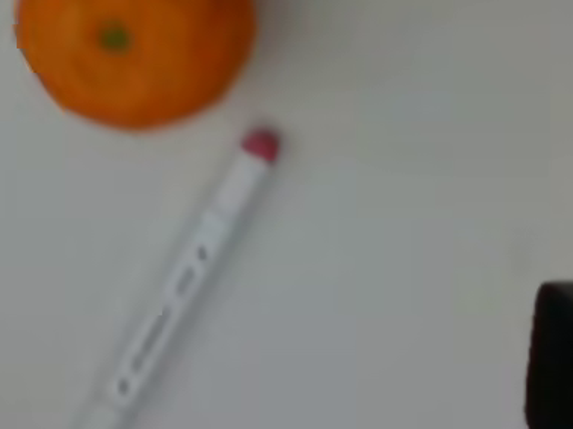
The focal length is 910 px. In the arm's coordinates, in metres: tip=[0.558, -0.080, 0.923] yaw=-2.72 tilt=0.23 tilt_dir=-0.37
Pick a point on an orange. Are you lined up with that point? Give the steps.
Orange: pixel (137, 28)
Going straight down, the gripper lands at: (265, 61)
Offset right in the image ~ -0.033 m
Offset up in the image ~ 0.020 m
Image right, in the arm's axes = (cos(yaw), sin(yaw)) = (cos(-2.72), sin(-2.72)) = (-0.912, -0.409)
Image up, in the arm's axes = (-sin(yaw), cos(yaw)) = (0.409, -0.912)
Move = offset right * image right + offset up * image up = -0.033 * (-0.912, -0.409) + 0.020 * (0.409, -0.912) = (0.038, -0.005) m
Goal = tip + move = (0.558, -0.080) + (0.038, -0.005) = (0.596, -0.085) m
Distance to move = sqrt(0.038**2 + (-0.005)**2) = 0.038 m
Lined up (within 0.02 m)? 0.038 >= 0.02, so no
